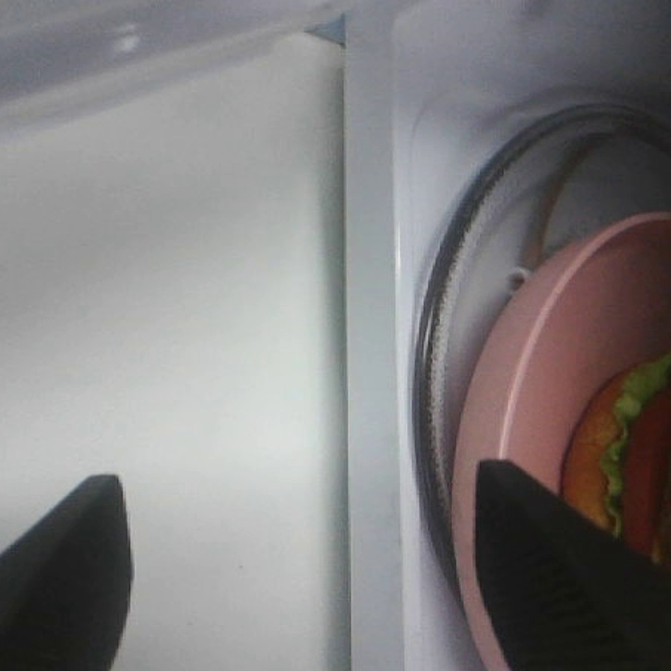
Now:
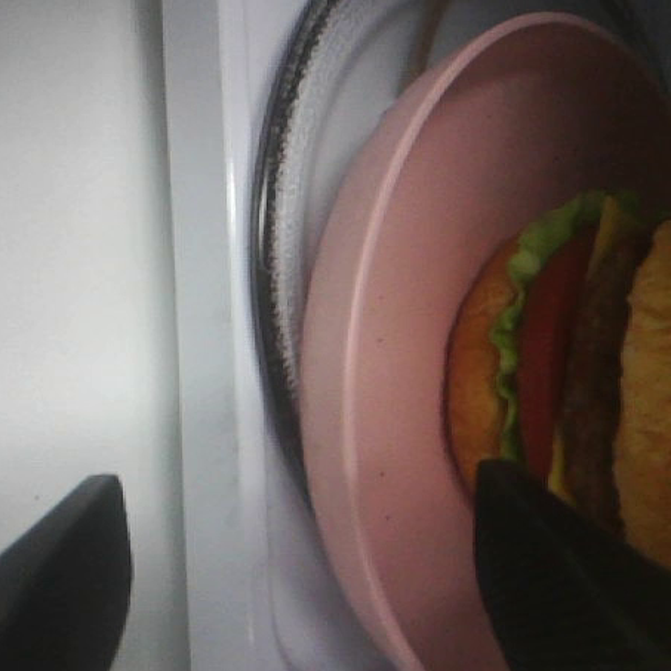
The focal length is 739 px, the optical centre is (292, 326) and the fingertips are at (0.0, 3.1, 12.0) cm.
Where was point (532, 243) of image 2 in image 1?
[634, 390]
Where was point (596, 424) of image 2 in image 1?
out of view
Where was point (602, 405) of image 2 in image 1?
out of view
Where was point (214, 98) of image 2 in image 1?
[387, 280]
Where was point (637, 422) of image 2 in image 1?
out of view
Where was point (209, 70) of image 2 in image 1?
[384, 259]
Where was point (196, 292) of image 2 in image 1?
[368, 419]
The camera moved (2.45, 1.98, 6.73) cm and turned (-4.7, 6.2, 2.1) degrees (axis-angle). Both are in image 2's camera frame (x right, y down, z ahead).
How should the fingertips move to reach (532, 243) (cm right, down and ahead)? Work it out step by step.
In image 1: (634, 390)
Lens distortion: small
Corrected for the turn = (634, 390) rotated by (4.7, -6.2, -2.1) degrees = (541, 317)
Shift in y = 317 - 243 = 74 px
Pixels from centre = 317 - 326 = -9 px
Depth = (focal length * move down - pixels from centre * move ahead) / shift = (739 * 1.98 - (-9) * 6.73) / 74 = (1463.22 - (-60.57)) / 74 = 1523.79 / 74 = 20.6 cm
Right of the camera = (x - centre x) * depth / focal length = (532 - 292) * 20.6 / 739 = 6.7 cm
Down from the camera = (y - centre y) * depth / focal length = (243 - 326) * 20.6 / 739 = -2.3 cm
From the fingertips = (right, down, depth) - fingertips = (6.7, -2.3, 20.6) - (0.0, 3.1, 12.0) = (6.7, -5.4, 8.6) cm
Between the fingers? no
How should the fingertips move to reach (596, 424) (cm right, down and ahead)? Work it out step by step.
In image 1: out of view, so can't triangulate
Depth by eye: about 18.2 cm
Right of the camera = (x - centre x) * depth / focal length = (596 - 292) * 18.2 / 739 = 7.5 cm
Down from the camera = (y - centre y) * depth / focal length = (424 - 326) * 18.2 / 739 = 2.4 cm
From the fingertips = (right, down, depth) - fingertips = (7.5, 2.4, 18.2) - (0.0, 3.1, 12.0) = (7.5, -0.7, 6.2) cm
Between the fingers? no
